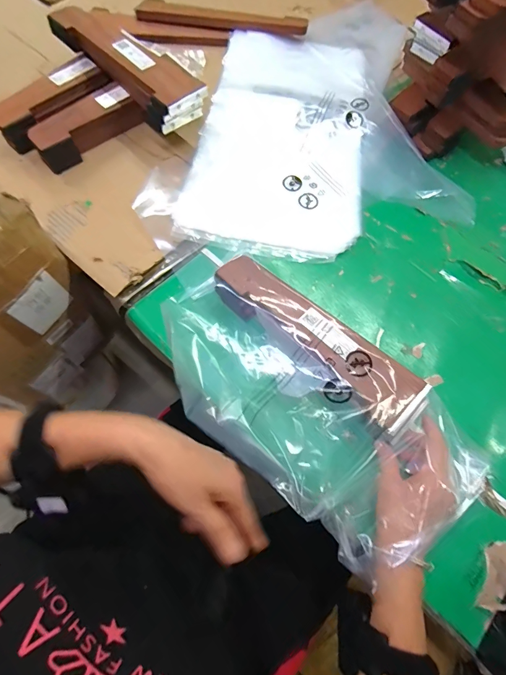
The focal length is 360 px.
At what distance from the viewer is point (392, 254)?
56.9cm

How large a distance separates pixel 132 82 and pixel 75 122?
0.370ft

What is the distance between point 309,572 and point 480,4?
776 millimetres

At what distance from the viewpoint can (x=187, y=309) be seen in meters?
0.49

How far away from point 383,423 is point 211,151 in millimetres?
509

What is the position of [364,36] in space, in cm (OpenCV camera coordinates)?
(23.8, -64.1, 76.9)

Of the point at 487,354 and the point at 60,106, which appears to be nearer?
the point at 487,354

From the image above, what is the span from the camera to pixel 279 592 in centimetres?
45.4

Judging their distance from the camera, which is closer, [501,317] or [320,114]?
[501,317]

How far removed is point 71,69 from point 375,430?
2.462ft

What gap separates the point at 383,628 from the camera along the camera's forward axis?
1.073 feet

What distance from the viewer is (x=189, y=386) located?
439 mm

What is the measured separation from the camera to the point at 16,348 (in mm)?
528

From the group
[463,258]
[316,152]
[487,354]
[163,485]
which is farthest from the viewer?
[316,152]

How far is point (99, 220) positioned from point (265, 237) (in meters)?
0.26

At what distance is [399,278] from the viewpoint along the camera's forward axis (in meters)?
0.55

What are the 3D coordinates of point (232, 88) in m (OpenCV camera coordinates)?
(-0.037, -0.463, 0.673)

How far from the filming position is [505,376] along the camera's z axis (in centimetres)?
50.1

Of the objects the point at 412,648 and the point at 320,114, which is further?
the point at 320,114

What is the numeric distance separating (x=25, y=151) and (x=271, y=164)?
408 mm

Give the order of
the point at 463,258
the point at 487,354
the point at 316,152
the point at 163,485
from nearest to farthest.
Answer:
the point at 163,485, the point at 487,354, the point at 463,258, the point at 316,152

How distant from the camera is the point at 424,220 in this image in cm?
59.6

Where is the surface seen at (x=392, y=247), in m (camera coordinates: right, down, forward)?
(0.222, -0.143, 0.574)
